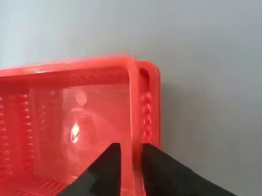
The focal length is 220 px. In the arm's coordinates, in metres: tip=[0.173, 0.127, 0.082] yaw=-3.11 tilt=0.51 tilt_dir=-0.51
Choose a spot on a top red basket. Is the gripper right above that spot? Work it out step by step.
Top red basket: at (55, 126)
Where the gripper would land: (155, 135)
Offset right in the image ≈ -0.106 m
Offset up in the image ≈ -0.003 m
Image right, in the arm's axes = (cos(yaw), sin(yaw)) = (cos(-3.11), sin(-3.11)) = (-1.000, -0.032)
Image up, in the arm's axes = (-sin(yaw), cos(yaw)) = (0.032, -1.000)
Move = offset right * image right + offset up * image up = -0.106 * (-1.000, -0.032) + (-0.003) * (0.032, -1.000) = (0.106, 0.006) m
Goal = tip + move = (0.173, 0.127) + (0.106, 0.006) = (0.279, 0.133) m
Length of the move = sqrt(0.106^2 + 0.006^2) = 0.106 m
Lined up (within 0.02 m)? 0.106 >= 0.02, so no
